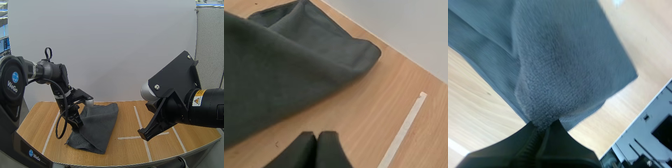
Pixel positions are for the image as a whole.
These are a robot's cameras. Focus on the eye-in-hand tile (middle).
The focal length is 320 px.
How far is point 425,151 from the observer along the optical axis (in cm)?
47.9

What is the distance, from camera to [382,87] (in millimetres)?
536

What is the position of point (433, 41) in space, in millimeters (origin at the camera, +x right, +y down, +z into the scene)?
(177, -76, 554)

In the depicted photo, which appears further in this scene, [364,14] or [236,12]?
[364,14]

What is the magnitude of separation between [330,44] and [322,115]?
0.507 ft

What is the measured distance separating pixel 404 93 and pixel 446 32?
0.129 m

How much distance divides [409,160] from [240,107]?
24.8cm

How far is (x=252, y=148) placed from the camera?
40.5 cm

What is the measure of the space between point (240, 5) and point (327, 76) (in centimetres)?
21.1

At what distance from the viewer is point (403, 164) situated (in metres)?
0.453

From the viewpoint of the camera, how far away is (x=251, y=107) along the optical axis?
42.5 cm

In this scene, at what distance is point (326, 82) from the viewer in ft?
1.613

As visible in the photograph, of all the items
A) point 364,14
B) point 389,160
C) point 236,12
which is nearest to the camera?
point 389,160

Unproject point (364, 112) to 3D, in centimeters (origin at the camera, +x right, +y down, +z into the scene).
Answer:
(4.4, 4.3, 49.1)

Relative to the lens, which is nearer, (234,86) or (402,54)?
(234,86)

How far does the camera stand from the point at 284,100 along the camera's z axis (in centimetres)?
45.1

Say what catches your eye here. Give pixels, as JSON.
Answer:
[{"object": "towel", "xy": [255, 72]}]

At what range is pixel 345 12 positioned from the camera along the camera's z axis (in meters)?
0.625
